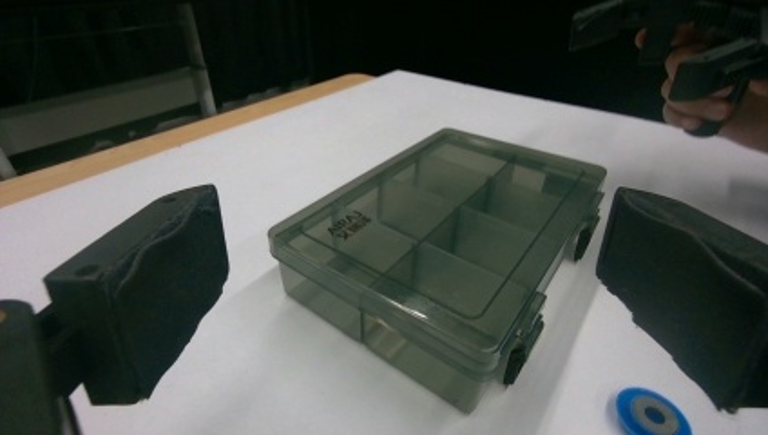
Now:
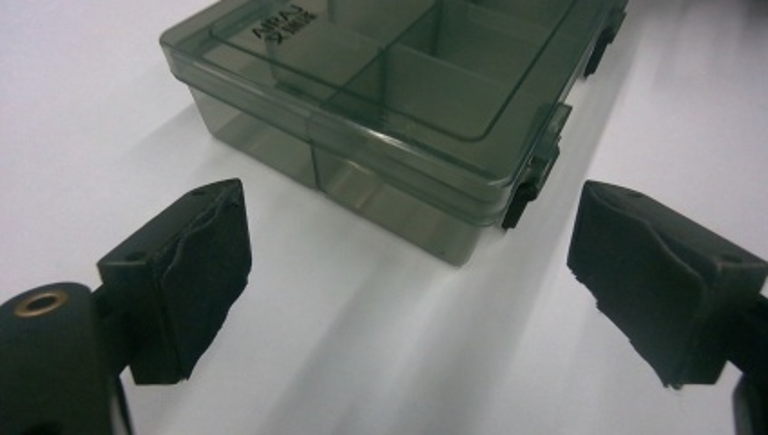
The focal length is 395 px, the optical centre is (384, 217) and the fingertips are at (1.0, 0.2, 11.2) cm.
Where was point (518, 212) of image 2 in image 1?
[515, 372]
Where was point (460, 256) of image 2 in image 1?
[468, 405]
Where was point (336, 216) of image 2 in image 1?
[373, 364]
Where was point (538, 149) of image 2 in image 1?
[524, 324]
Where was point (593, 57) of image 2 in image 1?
[579, 246]
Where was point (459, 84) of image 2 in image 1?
[466, 275]
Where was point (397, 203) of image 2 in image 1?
[420, 358]
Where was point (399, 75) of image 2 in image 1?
[425, 265]
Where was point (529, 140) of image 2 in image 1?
[514, 319]
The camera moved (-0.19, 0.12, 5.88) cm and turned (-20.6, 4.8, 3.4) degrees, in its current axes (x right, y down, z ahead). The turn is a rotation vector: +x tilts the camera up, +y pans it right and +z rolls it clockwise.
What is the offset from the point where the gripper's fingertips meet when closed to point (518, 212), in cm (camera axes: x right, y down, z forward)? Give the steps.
In image 1: (515, 372)
Lens distortion: small
Corrected for the turn = (515, 372) rotated by (20.6, -4.8, -3.4) degrees = (476, 215)
Parallax in x = 476 - 518 = -42 px
Pixels from centre = 476 - 384 = 92 px
Depth = (focal length * move right - pixels from centre * move ahead) / parallax = (395 * (-0.19) - 92 * 5.88) / (-42) = (-75.05 - 540.96) / (-42) = -616.01 / (-42) = 14.7 cm
Right of the camera = (x - centre x) * depth / focal length = (518 - 384) * 14.7 / 395 = 5.0 cm
Down from the camera = (y - centre y) * depth / focal length = (212 - 217) * 14.7 / 395 = -0.2 cm
From the fingertips = (right, down, depth) - fingertips = (5.0, -0.2, 14.7) - (1.0, 0.2, 11.2) = (4.0, -0.4, 3.5) cm
Between the fingers? no
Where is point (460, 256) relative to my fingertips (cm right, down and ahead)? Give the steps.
In image 1: (468, 405)
Lens distortion: small
Corrected for the turn = (468, 405) rotated by (20.6, -4.8, -3.4) degrees = (433, 245)
Parallax in x = 433 - 460 = -27 px
Pixels from centre = 433 - 384 = 49 px
Depth = (focal length * move right - pixels from centre * move ahead) / parallax = (395 * (-0.19) - 49 * 5.88) / (-27) = (-75.05 - 288.12) / (-27) = -363.17 / (-27) = 13.5 cm
Right of the camera = (x - centre x) * depth / focal length = (460 - 384) * 13.5 / 395 = 2.6 cm
Down from the camera = (y - centre y) * depth / focal length = (256 - 217) * 13.5 / 395 = 1.3 cm
From the fingertips = (right, down, depth) - fingertips = (2.6, 1.3, 13.5) - (1.0, 0.2, 11.2) = (1.6, 1.1, 2.3) cm
Between the fingers? no
